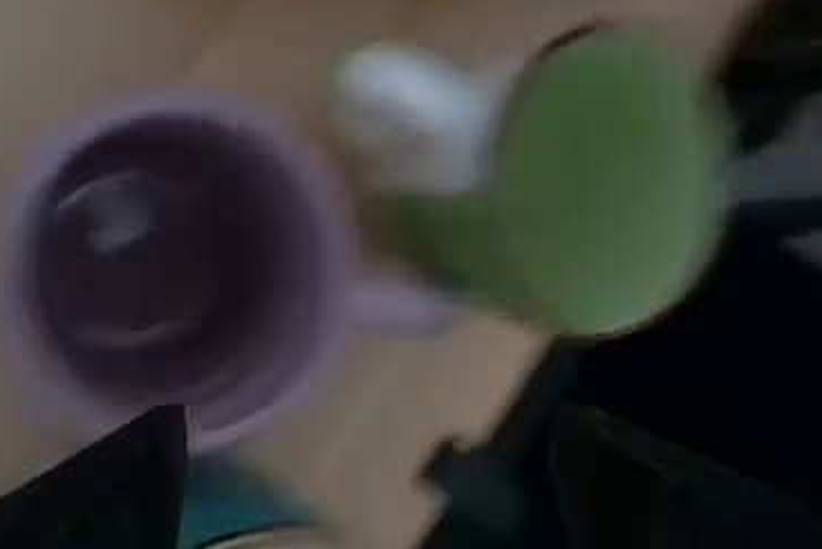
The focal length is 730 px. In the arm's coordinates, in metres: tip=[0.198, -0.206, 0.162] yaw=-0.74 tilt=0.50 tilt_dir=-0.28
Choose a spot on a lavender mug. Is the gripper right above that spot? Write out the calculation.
Lavender mug: at (187, 294)
Where the gripper would land: (221, 355)
Gap right in the image ≈ -0.005 m
Gap up in the image ≈ 0.014 m
Image right, in the arm's axes = (cos(yaw), sin(yaw)) = (cos(-0.74), sin(-0.74)) = (0.738, -0.674)
Image up, in the arm's axes = (-sin(yaw), cos(yaw)) = (0.674, 0.738)
Move = gap right * image right + gap up * image up = -0.005 * (0.738, -0.674) + 0.014 * (0.674, 0.738) = (0.006, 0.014) m
Goal = tip + move = (0.198, -0.206) + (0.006, 0.014) = (0.204, -0.192) m
Length of the move = sqrt(0.006^2 + 0.014^2) = 0.015 m
Lined up (within 0.02 m)? 0.015 < 0.02, so yes
